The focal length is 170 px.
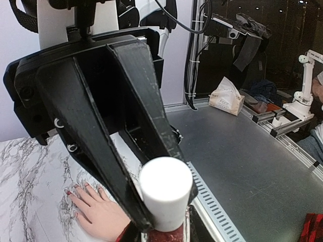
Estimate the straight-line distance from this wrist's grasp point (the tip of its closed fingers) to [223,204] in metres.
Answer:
0.314

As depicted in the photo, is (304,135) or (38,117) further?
(304,135)

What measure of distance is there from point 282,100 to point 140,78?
165.6 centimetres

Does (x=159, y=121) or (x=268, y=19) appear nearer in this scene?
(x=159, y=121)

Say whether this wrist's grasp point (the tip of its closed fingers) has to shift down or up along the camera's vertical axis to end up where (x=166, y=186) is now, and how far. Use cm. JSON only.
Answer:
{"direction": "up", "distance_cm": 3.6}

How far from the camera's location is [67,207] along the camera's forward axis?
12.18 inches

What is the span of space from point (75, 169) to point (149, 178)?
17.64 inches

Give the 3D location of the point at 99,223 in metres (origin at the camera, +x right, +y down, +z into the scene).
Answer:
(-0.122, 0.185, 0.265)

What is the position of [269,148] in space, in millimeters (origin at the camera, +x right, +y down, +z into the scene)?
(365, 86, 512)

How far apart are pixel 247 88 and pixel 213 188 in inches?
49.30

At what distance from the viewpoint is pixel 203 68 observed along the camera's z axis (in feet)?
2.605

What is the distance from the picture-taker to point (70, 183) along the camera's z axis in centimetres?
36.8

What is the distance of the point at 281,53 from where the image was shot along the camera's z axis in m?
2.419

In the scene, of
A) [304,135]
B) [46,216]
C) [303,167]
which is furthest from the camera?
[304,135]

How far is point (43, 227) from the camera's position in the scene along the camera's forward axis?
10.13 inches

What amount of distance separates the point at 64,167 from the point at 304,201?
67.1cm

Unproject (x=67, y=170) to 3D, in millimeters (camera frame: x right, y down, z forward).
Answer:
(-266, 125, 402)

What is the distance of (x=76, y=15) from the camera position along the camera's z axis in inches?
2.45

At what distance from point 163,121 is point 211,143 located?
495 mm

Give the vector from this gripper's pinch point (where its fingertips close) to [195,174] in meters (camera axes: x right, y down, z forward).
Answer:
(0.079, 0.078, 0.328)

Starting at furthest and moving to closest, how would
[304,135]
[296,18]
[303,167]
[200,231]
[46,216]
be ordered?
[296,18], [304,135], [303,167], [46,216], [200,231]

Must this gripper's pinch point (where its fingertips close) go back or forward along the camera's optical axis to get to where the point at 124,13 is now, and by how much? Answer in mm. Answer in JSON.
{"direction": "forward", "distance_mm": 68}

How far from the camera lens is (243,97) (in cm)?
68.0

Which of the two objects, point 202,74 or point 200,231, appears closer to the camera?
point 200,231

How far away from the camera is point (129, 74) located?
0.070m

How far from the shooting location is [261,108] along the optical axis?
1.098 meters

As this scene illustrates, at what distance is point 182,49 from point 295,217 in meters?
0.676
